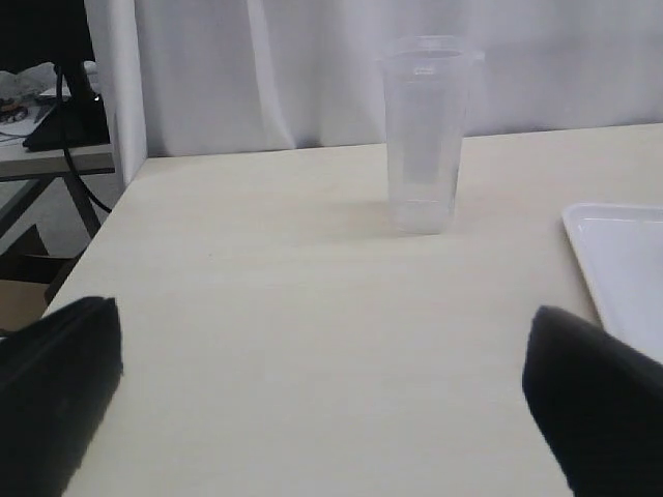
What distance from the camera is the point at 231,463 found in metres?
0.299

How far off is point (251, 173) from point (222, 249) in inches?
6.39

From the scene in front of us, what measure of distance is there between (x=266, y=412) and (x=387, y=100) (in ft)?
0.891

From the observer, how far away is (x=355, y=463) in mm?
293

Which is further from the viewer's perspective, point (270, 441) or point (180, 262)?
point (180, 262)

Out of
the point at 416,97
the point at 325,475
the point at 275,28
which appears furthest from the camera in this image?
the point at 275,28

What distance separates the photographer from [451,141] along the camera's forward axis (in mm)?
441

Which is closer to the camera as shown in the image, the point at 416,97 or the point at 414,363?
the point at 414,363

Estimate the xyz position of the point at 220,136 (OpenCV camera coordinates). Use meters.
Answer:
(-0.142, -0.116, 0.662)

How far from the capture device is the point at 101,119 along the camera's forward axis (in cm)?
76.6

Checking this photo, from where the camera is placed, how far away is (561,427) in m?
0.091

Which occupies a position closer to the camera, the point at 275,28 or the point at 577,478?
the point at 577,478

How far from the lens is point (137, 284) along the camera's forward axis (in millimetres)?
450

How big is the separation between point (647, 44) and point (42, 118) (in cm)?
88.1

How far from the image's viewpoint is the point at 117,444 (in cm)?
31.4

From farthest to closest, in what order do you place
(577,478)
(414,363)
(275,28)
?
1. (275,28)
2. (414,363)
3. (577,478)

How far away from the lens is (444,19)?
60.8 cm

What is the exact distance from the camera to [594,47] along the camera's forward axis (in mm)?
635

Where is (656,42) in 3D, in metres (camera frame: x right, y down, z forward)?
(0.405, -0.226, 0.637)

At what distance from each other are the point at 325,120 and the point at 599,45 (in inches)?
13.71

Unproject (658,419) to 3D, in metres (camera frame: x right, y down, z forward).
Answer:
(0.045, 0.027, 0.071)

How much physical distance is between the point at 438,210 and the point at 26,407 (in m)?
0.433

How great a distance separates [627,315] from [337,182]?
319 millimetres
